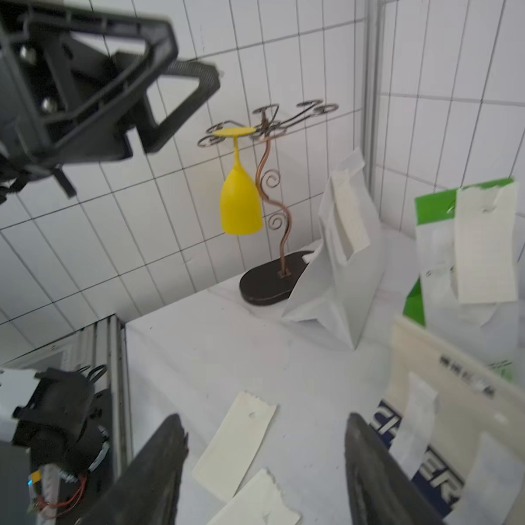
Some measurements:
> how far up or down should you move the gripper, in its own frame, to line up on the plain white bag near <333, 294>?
Down: 0.175m.
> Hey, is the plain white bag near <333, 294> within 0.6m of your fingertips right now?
Yes.
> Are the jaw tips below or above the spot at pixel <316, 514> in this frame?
Above.
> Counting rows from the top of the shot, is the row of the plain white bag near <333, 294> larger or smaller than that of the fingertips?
Smaller.
